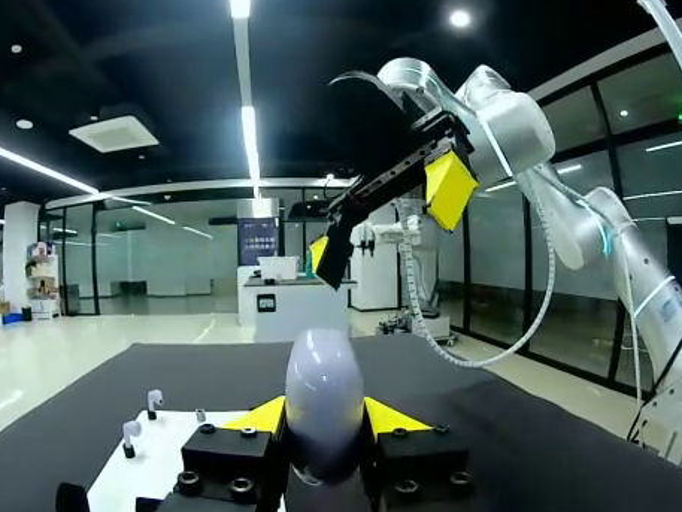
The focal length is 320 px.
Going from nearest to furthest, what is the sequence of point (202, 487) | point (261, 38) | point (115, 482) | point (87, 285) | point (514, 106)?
point (202, 487) < point (115, 482) < point (514, 106) < point (261, 38) < point (87, 285)

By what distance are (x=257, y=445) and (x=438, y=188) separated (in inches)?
5.25

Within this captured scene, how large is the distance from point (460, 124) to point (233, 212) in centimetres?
507.7

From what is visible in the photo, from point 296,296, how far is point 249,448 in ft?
7.839

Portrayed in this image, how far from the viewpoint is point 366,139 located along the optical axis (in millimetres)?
236

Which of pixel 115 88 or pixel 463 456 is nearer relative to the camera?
pixel 463 456

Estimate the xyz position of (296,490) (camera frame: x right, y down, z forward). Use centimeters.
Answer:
(-3.4, 17.8, 19.0)

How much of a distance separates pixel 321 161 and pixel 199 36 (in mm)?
2982

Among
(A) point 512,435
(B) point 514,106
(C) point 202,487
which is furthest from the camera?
(B) point 514,106

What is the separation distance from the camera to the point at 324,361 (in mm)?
95

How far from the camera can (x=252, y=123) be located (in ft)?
10.797

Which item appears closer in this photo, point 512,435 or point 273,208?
point 512,435

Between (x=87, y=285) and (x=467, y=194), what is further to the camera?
(x=87, y=285)

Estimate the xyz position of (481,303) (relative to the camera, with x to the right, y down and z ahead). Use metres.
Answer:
(1.549, 0.502, 3.198)

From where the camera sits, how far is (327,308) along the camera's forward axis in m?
2.496

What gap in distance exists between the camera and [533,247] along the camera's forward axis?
2.558m

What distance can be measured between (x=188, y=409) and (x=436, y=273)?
10.302 feet

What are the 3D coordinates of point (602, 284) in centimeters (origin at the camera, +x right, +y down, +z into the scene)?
(202.6, 16.4, 180.7)

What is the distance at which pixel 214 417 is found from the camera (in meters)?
0.294

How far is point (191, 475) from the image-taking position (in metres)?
0.061

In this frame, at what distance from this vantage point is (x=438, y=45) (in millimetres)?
2293

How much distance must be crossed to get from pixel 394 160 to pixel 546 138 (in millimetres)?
228

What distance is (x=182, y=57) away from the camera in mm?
2284
